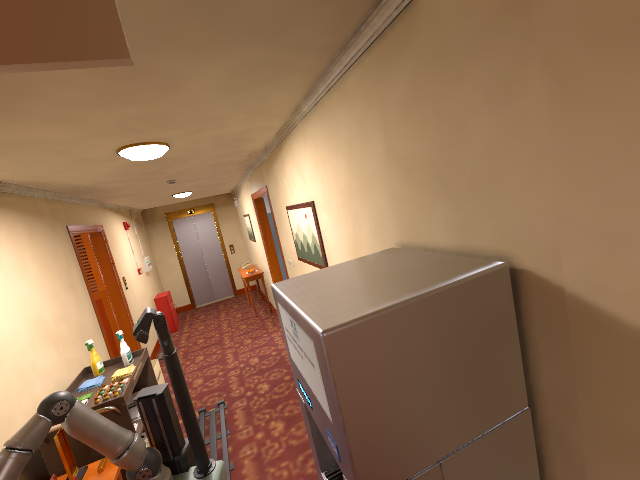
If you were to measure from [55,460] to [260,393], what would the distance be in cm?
182.2

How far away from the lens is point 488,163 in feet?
2.755

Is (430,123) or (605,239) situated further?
(430,123)

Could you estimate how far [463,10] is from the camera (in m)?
0.796

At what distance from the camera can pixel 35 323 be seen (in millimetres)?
2153

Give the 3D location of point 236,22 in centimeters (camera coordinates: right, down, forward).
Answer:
(-25.5, -66.4, 94.6)

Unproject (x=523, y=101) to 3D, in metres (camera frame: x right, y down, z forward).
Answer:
(0.470, -0.320, 0.715)

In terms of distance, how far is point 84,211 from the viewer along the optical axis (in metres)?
3.586

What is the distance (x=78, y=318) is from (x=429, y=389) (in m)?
3.171

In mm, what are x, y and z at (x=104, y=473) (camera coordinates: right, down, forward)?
(-1053, 1141, 1514)

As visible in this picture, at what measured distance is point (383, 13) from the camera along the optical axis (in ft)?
3.387

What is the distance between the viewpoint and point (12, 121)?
4.161 feet

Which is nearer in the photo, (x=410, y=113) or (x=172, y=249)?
(x=410, y=113)

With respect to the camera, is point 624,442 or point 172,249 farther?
point 172,249

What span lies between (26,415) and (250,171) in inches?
125.44

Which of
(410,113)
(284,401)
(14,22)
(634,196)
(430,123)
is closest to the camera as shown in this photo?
(14,22)

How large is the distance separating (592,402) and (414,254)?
0.602m

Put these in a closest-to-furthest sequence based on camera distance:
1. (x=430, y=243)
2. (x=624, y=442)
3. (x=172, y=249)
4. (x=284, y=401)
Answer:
1. (x=624, y=442)
2. (x=430, y=243)
3. (x=284, y=401)
4. (x=172, y=249)

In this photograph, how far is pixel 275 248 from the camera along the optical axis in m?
4.870

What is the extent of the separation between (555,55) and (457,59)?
26.5 cm

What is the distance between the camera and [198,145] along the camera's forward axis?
232.1 cm

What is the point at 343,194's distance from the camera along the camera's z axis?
173.2 centimetres

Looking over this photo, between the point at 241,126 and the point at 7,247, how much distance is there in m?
1.765
